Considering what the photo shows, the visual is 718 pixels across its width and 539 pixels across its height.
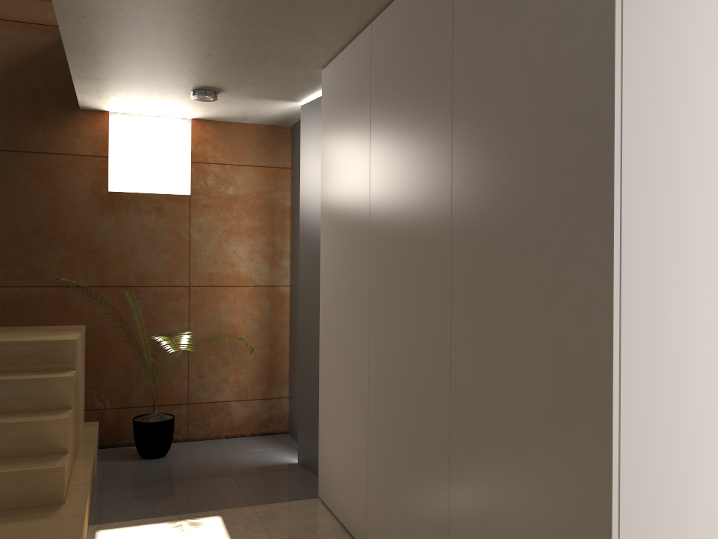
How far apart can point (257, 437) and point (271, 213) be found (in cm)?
181

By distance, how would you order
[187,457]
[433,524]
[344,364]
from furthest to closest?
[187,457], [344,364], [433,524]

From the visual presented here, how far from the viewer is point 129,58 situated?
3.62 meters

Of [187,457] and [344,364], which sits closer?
[344,364]

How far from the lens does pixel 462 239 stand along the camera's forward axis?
2197 millimetres

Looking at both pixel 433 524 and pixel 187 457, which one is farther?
pixel 187 457

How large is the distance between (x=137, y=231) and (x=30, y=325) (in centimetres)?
101

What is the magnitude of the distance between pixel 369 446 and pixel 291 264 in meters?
2.52

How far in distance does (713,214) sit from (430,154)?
106cm

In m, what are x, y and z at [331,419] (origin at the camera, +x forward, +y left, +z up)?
(3.56, 0.15, -0.82)

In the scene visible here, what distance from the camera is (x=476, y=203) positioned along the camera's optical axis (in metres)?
2.11

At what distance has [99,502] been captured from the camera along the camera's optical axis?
3776 millimetres

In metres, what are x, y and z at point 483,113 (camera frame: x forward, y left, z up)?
(2.08, -0.40, 0.50)

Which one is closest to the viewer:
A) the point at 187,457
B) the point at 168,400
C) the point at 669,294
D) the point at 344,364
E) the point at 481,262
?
the point at 669,294

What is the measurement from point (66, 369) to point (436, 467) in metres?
2.52

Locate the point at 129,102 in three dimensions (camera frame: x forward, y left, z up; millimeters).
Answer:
(4595, 1627, 1184)

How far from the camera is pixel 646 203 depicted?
156 cm

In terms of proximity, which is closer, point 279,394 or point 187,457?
point 187,457

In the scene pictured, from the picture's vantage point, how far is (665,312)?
5.17 feet

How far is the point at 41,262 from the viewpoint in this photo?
472cm

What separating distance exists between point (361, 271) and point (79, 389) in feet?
7.37

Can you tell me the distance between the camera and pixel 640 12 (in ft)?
5.07

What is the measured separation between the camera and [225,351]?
5180mm
